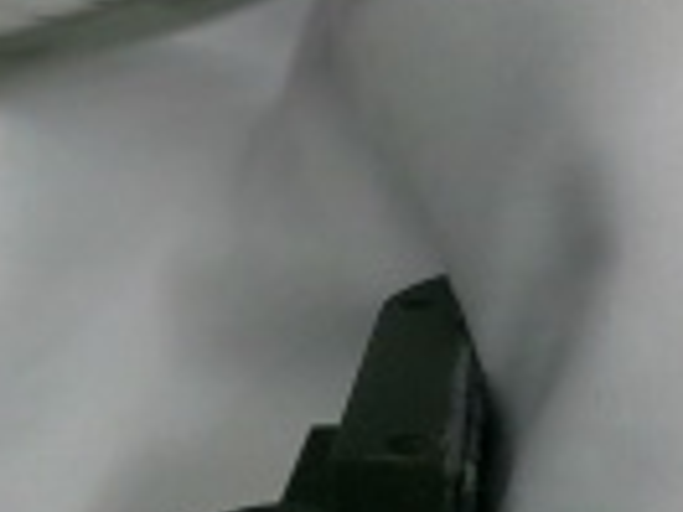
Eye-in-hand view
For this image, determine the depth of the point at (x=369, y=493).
7.4 cm

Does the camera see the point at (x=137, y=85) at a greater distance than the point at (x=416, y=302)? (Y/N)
Y

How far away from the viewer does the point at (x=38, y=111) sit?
14.3 cm

